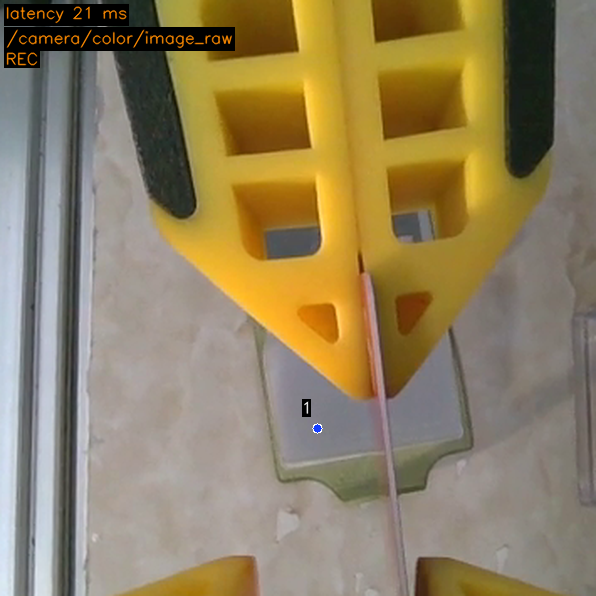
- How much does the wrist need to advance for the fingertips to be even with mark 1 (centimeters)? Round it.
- about 22 cm
